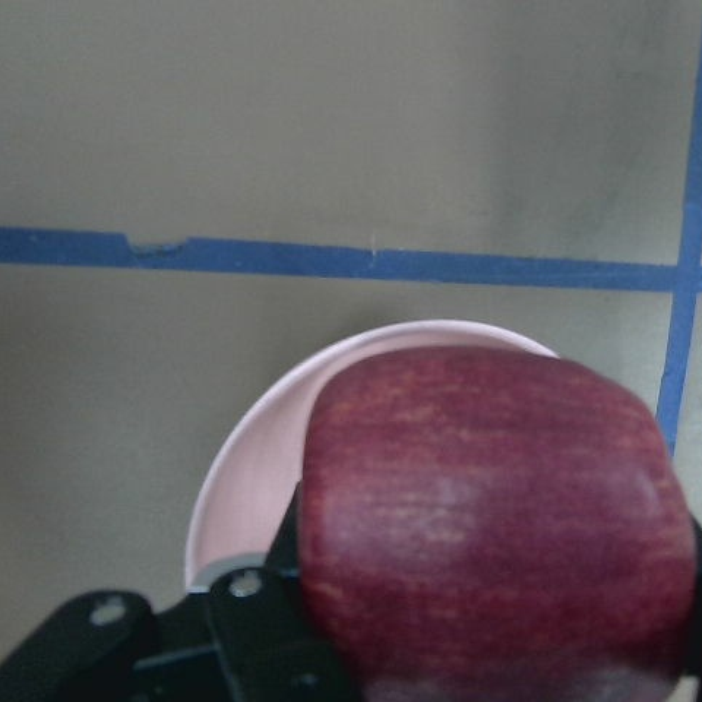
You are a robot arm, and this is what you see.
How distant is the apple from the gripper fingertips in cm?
5.2 cm

